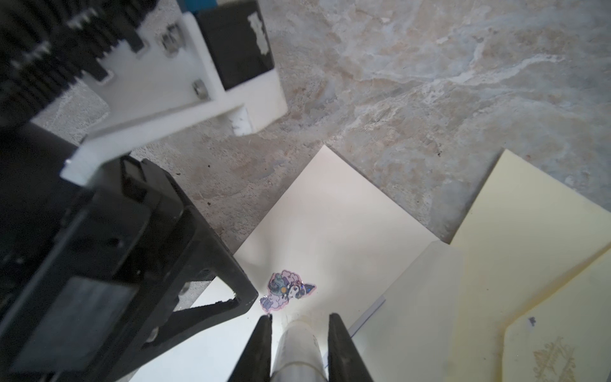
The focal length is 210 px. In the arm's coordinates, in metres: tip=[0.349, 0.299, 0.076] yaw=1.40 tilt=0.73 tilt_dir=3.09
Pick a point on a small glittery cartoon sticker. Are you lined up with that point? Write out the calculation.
Small glittery cartoon sticker: at (287, 290)
Spot straight below the gripper: (301, 304)
Offset right in the picture ≈ -0.011 m
Offset up in the picture ≈ 0.008 m
Picture right, in the arm's axes = (cos(yaw), sin(yaw)) = (cos(1.40), sin(1.40)) = (0.170, 0.985)
Picture up, in the arm's axes = (-sin(yaw), cos(yaw)) = (-0.985, 0.170)
Move = offset right · picture right + offset up · picture up = -0.011 · (0.170, 0.985) + 0.008 · (-0.985, 0.170) = (-0.010, -0.009) m
Target = tip + move = (0.349, 0.299) + (-0.010, -0.009) = (0.339, 0.290) m
Length of the move = √((-0.010)² + (-0.009)²) = 0.013 m
Lined up (within 0.02 m)? 0.013 < 0.02, so yes
